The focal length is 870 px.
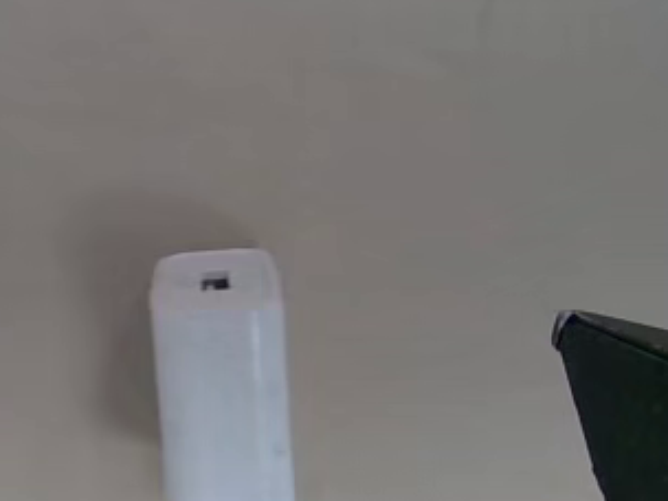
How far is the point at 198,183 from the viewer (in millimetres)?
161

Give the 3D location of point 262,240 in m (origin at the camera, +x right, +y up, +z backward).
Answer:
(-0.014, 0.002, -0.166)

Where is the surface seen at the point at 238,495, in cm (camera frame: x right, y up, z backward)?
(-1.7, -4.3, -14.9)

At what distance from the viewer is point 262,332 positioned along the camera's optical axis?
143 mm

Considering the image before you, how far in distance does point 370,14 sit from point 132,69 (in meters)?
0.043

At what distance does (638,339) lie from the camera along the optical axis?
0.093 meters

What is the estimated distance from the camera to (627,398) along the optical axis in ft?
0.307

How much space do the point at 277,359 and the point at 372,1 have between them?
6.5cm

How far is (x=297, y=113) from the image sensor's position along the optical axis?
0.161 metres

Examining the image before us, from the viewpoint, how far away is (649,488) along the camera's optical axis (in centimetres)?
8.9

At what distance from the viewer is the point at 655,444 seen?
88 mm

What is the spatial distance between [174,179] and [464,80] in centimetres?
5.6

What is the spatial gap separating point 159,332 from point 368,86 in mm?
59

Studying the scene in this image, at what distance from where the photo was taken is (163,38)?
153 mm

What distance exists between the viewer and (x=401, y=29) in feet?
0.524

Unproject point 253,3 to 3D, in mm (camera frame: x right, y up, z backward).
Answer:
(-14, 44, -154)
